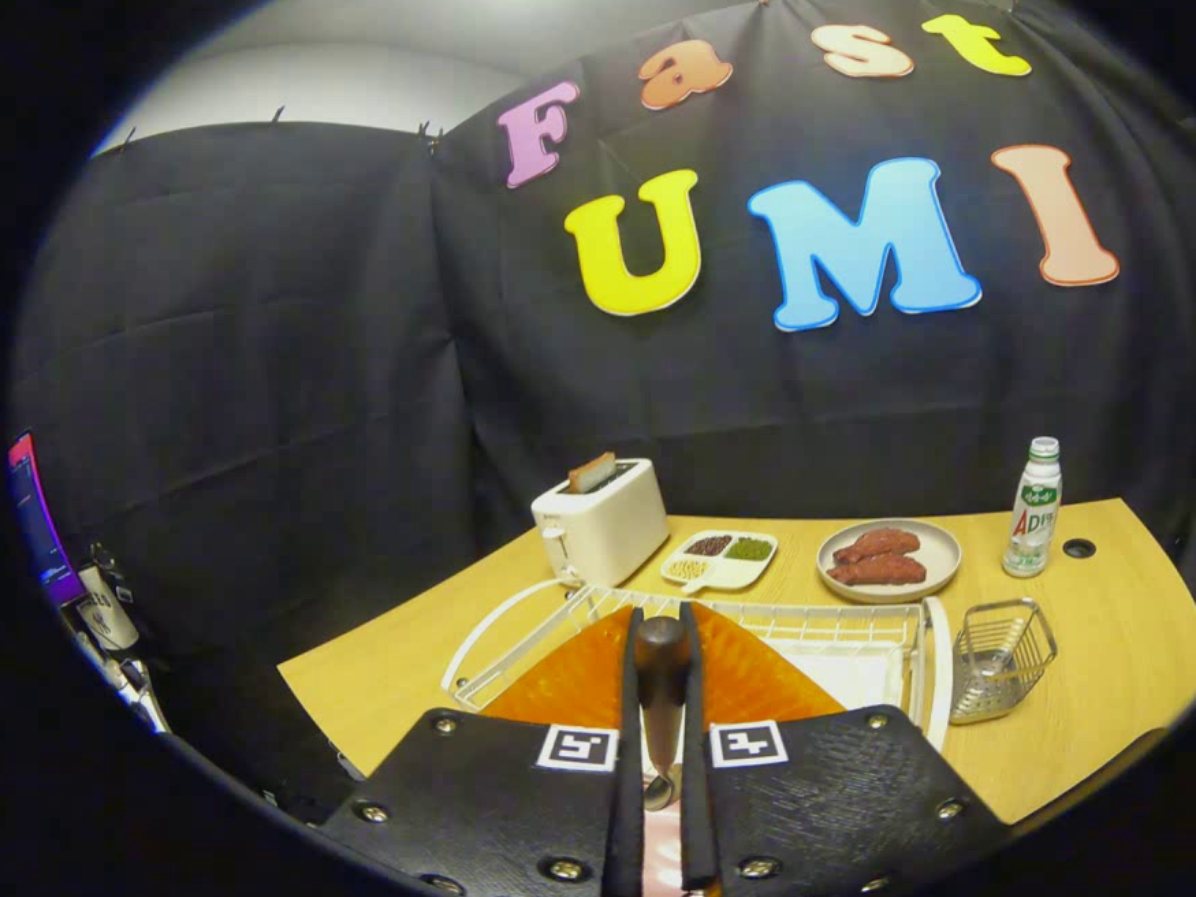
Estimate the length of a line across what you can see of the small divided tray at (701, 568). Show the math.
Actual span ≈ 17.5 cm
Edges: (660, 566), (775, 553)
Span in the image = √((775 − 660)² + (566 − 553)²) = 116 px
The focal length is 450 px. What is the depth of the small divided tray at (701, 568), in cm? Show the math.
Depth = focal length × actual span / span in the image = 450 × 17.5 / 116 = 67.9 cm
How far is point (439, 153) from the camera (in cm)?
96.8
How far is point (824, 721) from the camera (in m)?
0.07
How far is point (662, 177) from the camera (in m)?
0.77
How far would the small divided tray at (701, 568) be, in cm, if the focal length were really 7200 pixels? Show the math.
Depth = focal length × actual span / span in the image = 7200 × 17.5 / 116 = 1086.2 cm
